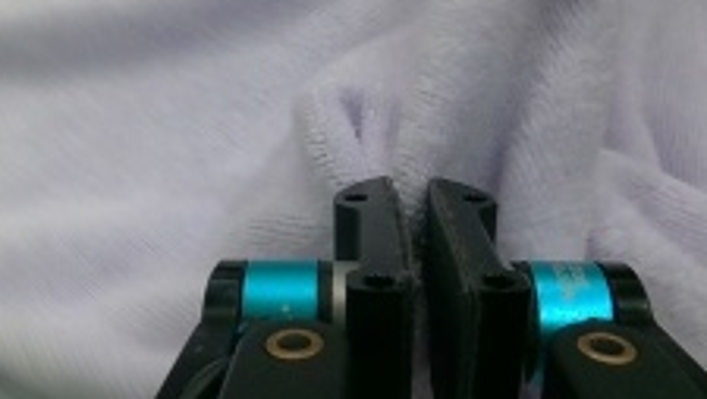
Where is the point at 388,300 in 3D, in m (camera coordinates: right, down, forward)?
(0.004, 0.012, 0.079)

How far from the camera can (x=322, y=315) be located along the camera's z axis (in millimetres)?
84

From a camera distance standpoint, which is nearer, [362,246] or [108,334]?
[362,246]

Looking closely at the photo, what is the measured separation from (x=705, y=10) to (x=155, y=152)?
0.15m

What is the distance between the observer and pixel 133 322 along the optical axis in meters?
0.14

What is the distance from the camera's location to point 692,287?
0.402 ft

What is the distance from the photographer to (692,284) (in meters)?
0.12

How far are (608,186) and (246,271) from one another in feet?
0.28

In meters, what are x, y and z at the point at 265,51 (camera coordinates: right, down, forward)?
(-0.025, -0.042, 0.193)

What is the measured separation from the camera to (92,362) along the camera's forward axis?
0.435 ft

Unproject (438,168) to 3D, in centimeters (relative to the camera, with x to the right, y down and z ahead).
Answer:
(1.5, -0.6, 12.5)

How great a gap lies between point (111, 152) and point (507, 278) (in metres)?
0.14

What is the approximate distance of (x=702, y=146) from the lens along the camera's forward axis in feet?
0.53

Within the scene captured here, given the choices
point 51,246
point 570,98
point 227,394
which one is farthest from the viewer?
point 51,246

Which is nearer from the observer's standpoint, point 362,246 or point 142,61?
point 362,246

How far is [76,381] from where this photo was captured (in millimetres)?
132

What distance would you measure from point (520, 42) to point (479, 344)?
80mm

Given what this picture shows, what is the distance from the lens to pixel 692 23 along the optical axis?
175 mm

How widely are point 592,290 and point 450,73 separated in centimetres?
6.1

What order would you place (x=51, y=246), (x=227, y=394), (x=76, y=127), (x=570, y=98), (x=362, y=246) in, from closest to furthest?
(x=227, y=394), (x=362, y=246), (x=570, y=98), (x=51, y=246), (x=76, y=127)

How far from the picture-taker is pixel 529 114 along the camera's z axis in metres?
0.14

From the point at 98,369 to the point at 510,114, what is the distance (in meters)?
0.10

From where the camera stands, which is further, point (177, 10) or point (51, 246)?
point (177, 10)
